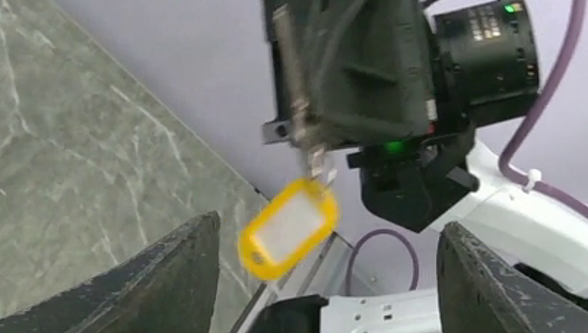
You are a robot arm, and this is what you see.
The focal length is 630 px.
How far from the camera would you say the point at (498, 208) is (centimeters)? about 42.5 centimeters
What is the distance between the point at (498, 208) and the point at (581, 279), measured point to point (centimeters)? about 11.4 centimeters
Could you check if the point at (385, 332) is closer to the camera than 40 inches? yes
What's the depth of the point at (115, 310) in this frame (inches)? about 3.6 inches
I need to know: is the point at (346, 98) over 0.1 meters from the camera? yes
